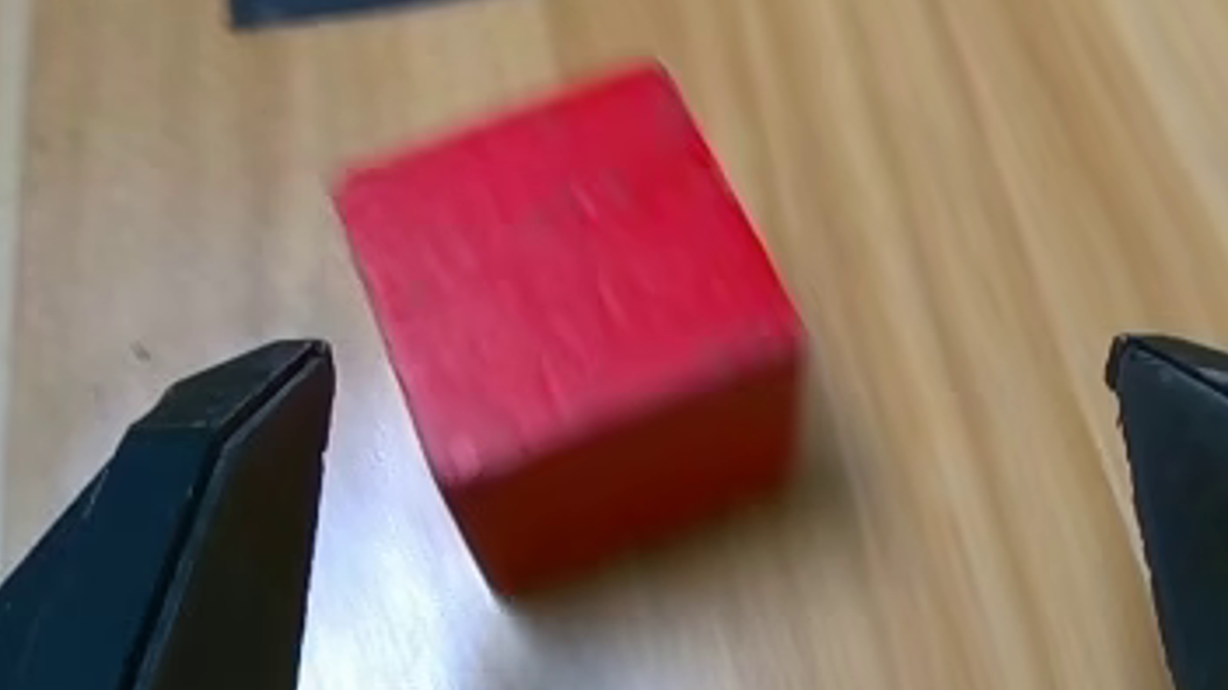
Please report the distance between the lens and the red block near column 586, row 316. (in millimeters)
Roughly 142 millimeters.
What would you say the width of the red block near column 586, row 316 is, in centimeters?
It's about 3.9 centimeters across.
